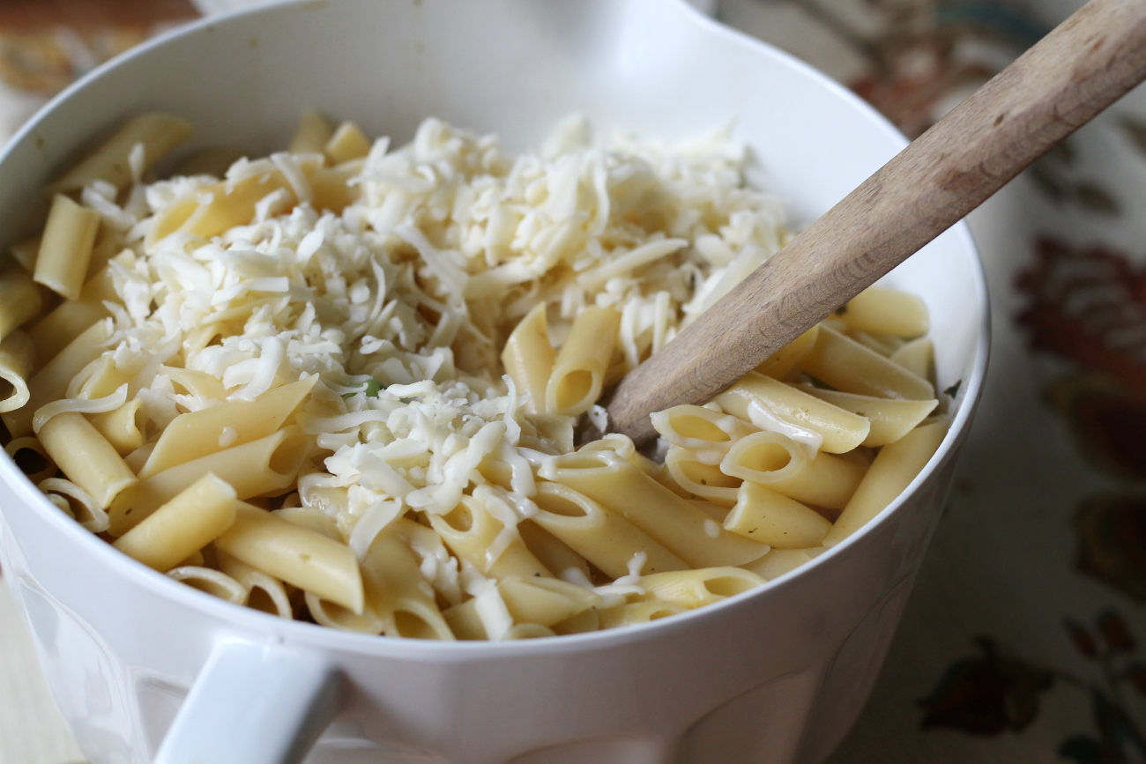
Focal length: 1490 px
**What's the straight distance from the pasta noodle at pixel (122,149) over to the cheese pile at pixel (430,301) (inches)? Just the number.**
3.7

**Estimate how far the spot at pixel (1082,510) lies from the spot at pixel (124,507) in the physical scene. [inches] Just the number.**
10.9

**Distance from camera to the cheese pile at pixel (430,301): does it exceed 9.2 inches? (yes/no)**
yes

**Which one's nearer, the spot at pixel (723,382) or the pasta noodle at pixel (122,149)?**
spot at pixel (723,382)

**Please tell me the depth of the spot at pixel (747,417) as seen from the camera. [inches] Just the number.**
13.6

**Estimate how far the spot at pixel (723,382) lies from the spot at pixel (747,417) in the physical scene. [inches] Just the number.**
0.5

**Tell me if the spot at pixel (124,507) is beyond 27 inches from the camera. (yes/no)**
no

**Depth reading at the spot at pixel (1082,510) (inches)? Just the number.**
17.5

